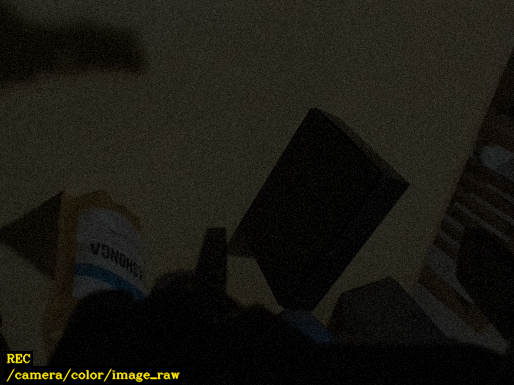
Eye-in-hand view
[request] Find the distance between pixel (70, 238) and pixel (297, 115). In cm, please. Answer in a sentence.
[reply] The direct distance between pixel (70, 238) and pixel (297, 115) works out to 28.8 centimetres.
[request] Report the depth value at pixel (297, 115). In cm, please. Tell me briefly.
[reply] The picture puts pixel (297, 115) at a depth of 52.3 centimetres.
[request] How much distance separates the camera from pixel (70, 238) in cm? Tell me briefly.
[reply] Pixel (70, 238) is at a depth of 41.5 centimetres.
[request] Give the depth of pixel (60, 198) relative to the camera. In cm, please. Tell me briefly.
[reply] Pixel (60, 198) lies at roughly 46.7 centimetres from the camera.
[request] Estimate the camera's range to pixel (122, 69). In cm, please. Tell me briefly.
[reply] Pixel (122, 69) lies at roughly 41.3 centimetres from the camera.
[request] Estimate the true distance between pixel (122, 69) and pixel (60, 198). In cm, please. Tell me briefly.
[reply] The distance of pixel (122, 69) from pixel (60, 198) is about 15.9 centimetres.
